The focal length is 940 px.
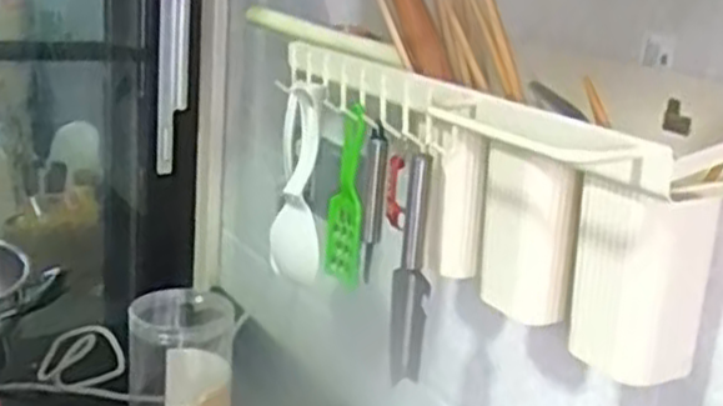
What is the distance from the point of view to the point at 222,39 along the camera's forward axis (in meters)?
1.282

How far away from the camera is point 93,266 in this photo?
4.965 ft

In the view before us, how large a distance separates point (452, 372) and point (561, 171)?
304 millimetres

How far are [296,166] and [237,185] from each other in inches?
17.79

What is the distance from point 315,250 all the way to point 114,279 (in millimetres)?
614

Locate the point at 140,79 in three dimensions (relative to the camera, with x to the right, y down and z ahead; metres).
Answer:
(-0.302, -0.169, 1.275)

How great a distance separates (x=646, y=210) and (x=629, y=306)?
0.068 meters

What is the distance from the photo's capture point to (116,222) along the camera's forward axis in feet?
4.727

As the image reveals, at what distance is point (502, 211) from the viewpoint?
678 mm

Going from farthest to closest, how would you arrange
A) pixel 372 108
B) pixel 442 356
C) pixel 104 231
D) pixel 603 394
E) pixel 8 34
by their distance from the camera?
pixel 104 231 → pixel 8 34 → pixel 442 356 → pixel 372 108 → pixel 603 394

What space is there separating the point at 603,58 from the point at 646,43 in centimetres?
3.8

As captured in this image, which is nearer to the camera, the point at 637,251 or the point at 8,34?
the point at 637,251

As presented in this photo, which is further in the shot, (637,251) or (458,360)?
(458,360)

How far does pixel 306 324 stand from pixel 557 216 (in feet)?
1.716

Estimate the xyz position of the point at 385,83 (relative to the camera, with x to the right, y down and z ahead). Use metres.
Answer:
(0.019, -0.095, 0.744)

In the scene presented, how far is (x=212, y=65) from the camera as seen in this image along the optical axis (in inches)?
51.00

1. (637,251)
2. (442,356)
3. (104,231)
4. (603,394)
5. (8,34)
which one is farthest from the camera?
(104,231)

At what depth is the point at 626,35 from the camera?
2.103ft

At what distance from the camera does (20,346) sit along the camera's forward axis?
1.239 metres

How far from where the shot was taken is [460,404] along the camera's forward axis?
33.88 inches

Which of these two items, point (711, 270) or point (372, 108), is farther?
point (372, 108)

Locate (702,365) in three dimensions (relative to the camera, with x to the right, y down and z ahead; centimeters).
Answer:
(21.5, 10.3, 60.2)

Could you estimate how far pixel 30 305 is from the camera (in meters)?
0.908
